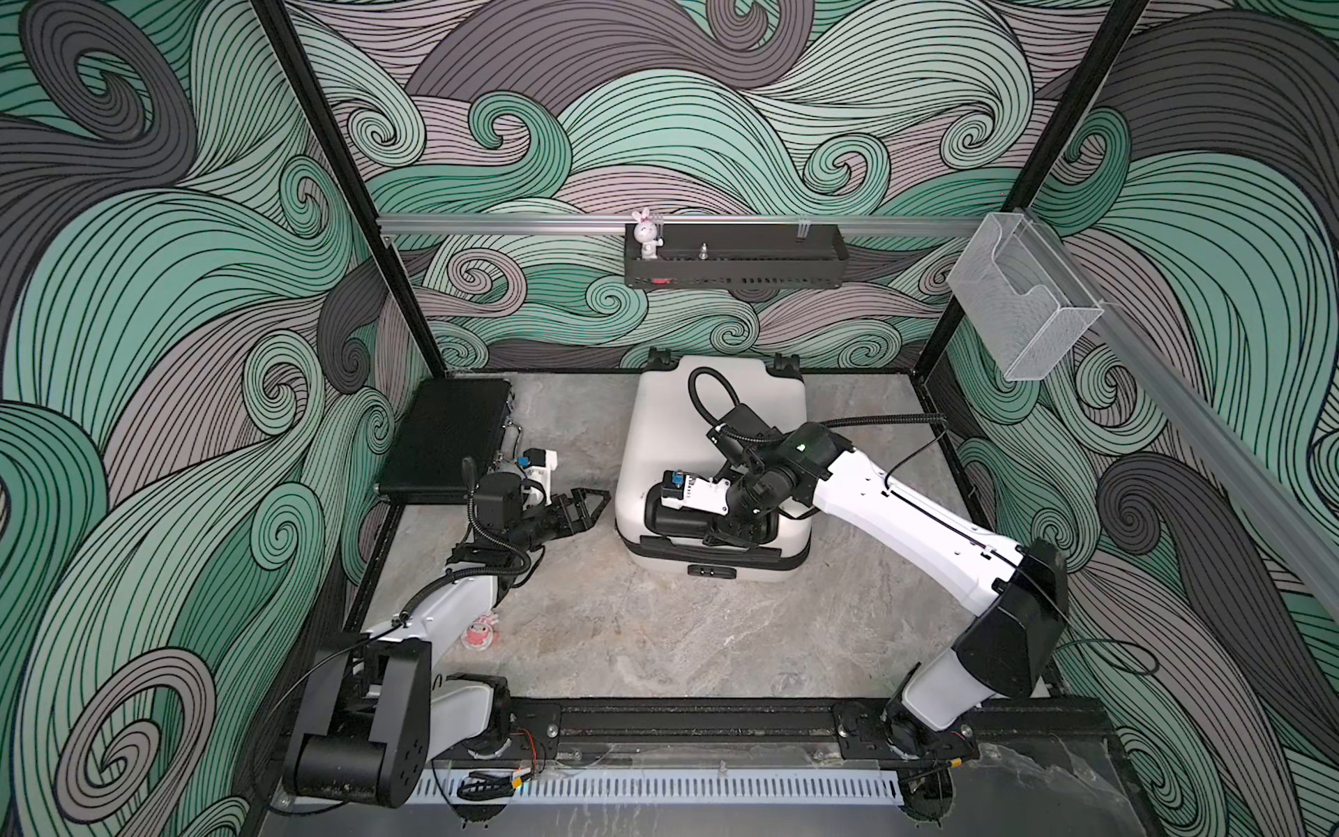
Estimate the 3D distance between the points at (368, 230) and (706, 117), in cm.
65.8
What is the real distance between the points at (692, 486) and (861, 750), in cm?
46.4
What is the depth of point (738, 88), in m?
0.811
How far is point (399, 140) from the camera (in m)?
0.874
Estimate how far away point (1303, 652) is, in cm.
53.4
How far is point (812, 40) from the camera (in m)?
0.764
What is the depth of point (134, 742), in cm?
54.4
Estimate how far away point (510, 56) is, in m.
0.781
